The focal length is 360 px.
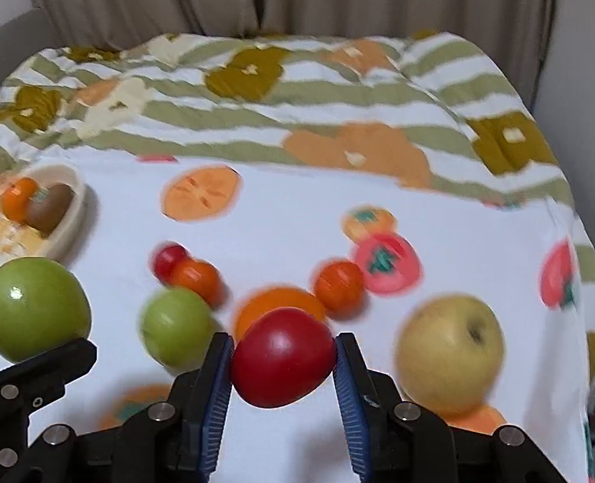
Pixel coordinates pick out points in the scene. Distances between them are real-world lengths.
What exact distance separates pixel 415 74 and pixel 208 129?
0.594 m

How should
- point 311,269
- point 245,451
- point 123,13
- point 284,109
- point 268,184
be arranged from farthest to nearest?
point 123,13, point 284,109, point 268,184, point 311,269, point 245,451

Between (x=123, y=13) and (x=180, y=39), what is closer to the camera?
(x=180, y=39)

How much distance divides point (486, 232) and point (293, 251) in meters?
0.179

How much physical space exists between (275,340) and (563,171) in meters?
1.152

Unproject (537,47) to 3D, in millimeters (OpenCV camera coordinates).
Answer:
(849, -682, 896)

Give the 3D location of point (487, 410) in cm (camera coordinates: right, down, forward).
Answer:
(13.0, 11.2, 19.6)

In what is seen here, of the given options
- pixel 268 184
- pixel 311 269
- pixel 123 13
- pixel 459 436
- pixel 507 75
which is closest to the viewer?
pixel 459 436

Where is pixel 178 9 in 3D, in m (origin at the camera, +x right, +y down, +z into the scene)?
(-0.444, -0.906, 1.111)

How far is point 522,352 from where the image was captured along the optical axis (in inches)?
8.59

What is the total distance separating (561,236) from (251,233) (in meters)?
0.283

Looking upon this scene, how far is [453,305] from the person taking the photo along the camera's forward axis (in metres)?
0.187

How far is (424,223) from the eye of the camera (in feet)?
1.008

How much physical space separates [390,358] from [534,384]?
11.2cm

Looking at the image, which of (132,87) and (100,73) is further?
(100,73)

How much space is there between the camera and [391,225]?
12.05 inches

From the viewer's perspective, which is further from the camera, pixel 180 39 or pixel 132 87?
pixel 180 39

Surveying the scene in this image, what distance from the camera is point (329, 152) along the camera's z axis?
26.05 inches

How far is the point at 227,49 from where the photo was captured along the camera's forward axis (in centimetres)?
99.6

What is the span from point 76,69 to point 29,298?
55.44 inches

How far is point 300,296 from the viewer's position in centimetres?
21.4

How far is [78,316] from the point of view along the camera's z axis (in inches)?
5.19

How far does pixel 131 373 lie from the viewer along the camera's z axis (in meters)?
0.227
